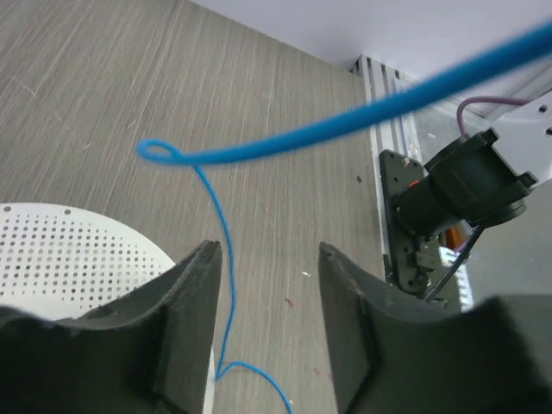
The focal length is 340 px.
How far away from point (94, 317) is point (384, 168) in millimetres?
424

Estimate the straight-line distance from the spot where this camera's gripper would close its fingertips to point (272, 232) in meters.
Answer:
0.188

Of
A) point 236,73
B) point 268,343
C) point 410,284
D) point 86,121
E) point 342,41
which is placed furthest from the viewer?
point 342,41

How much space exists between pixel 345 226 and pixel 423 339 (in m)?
0.338

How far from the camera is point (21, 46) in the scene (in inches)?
12.59

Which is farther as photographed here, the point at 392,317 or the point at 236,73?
the point at 236,73

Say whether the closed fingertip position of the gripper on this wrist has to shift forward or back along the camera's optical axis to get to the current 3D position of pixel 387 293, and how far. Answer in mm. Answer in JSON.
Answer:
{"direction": "back", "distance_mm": 61}

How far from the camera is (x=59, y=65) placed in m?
0.326

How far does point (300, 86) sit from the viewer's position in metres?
0.468

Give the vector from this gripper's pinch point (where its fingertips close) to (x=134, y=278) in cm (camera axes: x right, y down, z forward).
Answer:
(-8.2, 2.3, 5.2)

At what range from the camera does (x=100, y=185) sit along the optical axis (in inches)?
11.36

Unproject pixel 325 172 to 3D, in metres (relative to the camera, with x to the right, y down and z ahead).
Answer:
(0.059, -0.044, 0.408)

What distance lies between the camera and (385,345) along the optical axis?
6.2 centimetres

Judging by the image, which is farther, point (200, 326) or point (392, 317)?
point (200, 326)

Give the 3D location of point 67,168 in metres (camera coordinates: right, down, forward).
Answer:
(-0.177, -0.034, 0.283)

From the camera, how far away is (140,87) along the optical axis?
1.164 feet

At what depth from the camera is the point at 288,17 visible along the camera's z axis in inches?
20.39

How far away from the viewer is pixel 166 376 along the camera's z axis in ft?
0.241

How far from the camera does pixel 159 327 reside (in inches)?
2.68

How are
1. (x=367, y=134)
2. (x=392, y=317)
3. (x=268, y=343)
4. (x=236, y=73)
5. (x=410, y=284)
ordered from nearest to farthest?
(x=392, y=317) → (x=268, y=343) → (x=410, y=284) → (x=236, y=73) → (x=367, y=134)

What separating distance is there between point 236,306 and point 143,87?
0.247 metres

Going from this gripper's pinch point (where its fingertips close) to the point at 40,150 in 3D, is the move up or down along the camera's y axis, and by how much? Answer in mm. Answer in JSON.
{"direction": "up", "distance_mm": 67}

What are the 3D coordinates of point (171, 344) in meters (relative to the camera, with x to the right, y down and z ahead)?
(-0.024, 0.031, 0.076)

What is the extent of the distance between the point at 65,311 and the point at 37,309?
13mm

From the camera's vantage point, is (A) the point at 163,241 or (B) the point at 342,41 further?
(B) the point at 342,41

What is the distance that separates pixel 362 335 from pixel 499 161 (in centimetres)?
28.7

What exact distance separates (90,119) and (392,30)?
0.469 m
